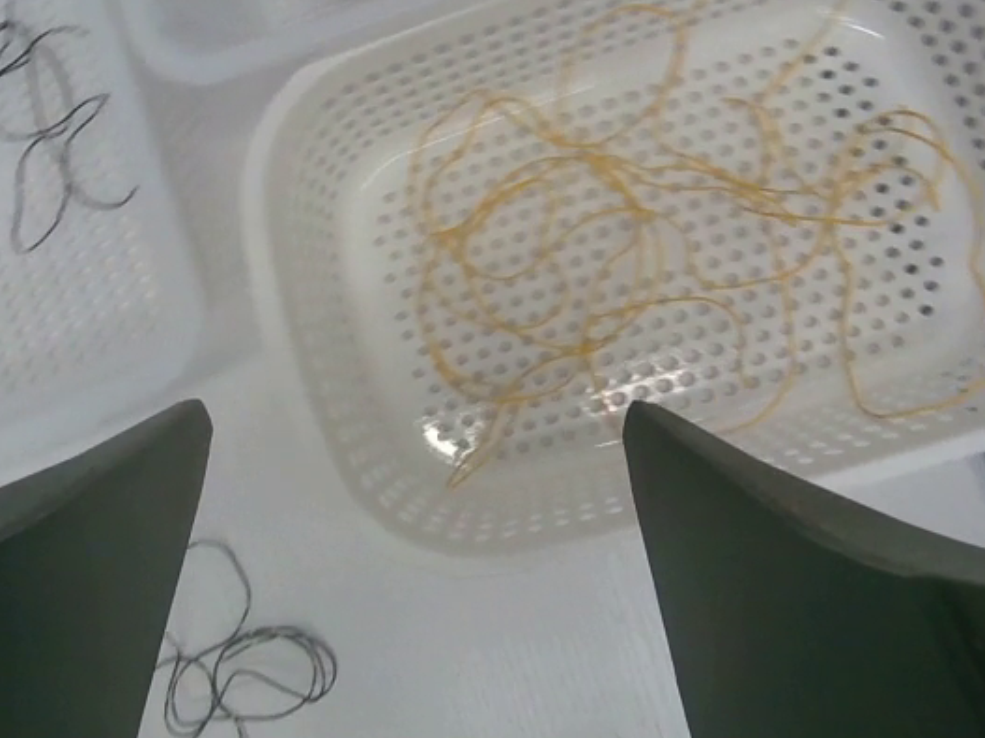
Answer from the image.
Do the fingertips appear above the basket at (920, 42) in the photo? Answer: No.
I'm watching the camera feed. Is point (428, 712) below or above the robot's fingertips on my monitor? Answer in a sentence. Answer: Point (428, 712) appears below the robot's fingertips in the photo.
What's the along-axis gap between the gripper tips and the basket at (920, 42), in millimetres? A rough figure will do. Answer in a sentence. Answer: For the fingertips to be even with the basket at (920, 42), the arm must advance 255 mm.
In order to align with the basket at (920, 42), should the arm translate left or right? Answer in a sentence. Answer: In the photo, the basket at (920, 42) is found to the right of the gripper.
